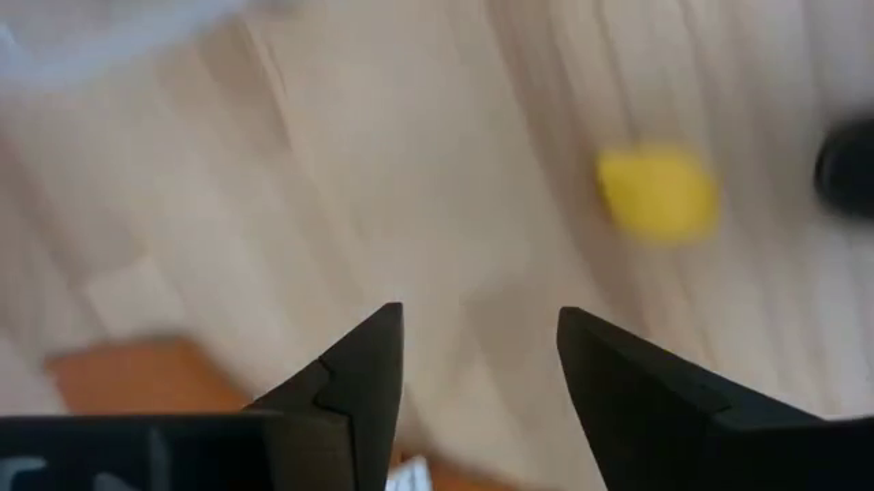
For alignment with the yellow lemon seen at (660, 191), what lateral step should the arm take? My estimate is 92 mm right.
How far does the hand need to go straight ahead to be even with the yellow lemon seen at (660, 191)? Around 100 mm to go.
